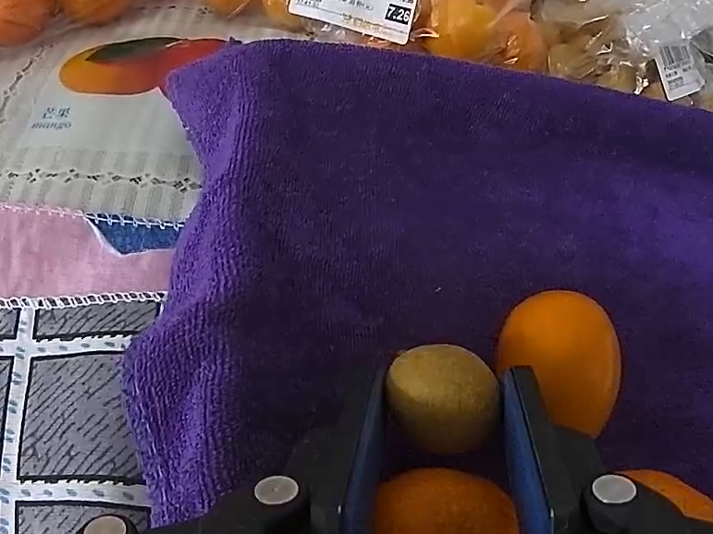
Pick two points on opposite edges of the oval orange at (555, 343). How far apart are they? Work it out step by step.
Real span ≈ 3.5 cm
Opposite edges: (514, 306), (617, 400)
Span in the image = √((617 − 514)² + (400 − 306)²) = 139 px
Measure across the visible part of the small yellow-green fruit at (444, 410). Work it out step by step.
Real span ≈ 2.3 cm
Opposite edges: (437, 344), (449, 455)
Span in the image = √((449 − 437)² + (455 − 344)²) = 112 px
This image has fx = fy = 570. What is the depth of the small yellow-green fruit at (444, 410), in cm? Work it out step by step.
Depth = focal length × real span / span in the image = 570 × 2.3 / 112 = 11.7 cm
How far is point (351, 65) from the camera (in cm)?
17.0
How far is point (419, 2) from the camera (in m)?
0.22
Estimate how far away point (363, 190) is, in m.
0.16
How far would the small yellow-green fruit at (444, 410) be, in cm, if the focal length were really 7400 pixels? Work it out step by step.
Depth = focal length × real span / span in the image = 7400 × 2.3 / 112 = 152.0 cm
